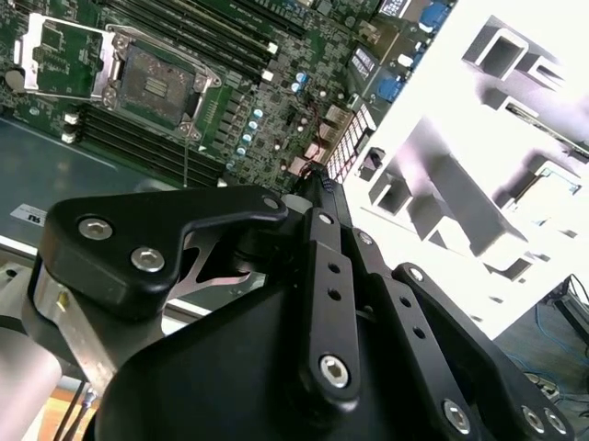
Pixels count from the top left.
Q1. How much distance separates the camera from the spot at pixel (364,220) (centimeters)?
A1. 41.8 cm

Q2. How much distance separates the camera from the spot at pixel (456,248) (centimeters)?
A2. 43.0 cm

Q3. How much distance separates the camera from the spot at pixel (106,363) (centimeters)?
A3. 6.7 cm

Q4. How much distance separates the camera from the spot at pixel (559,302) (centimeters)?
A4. 110.8 cm

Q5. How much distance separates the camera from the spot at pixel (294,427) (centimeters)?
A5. 6.1 cm

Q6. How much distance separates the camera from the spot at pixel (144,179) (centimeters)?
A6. 36.8 cm

